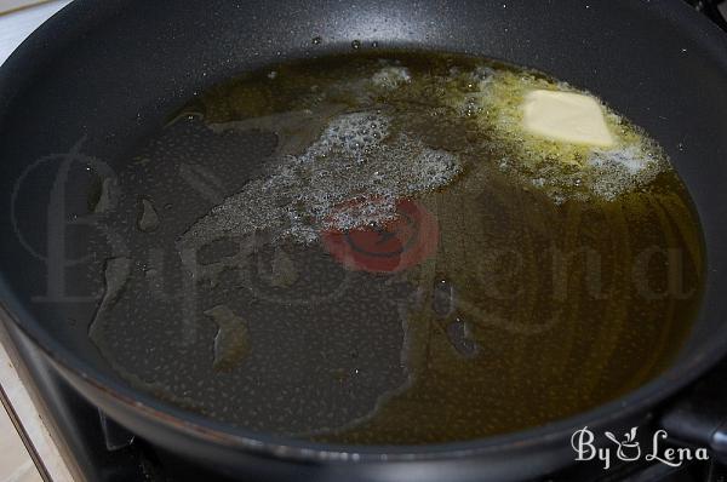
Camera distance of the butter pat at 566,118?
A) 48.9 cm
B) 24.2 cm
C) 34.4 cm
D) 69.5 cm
A
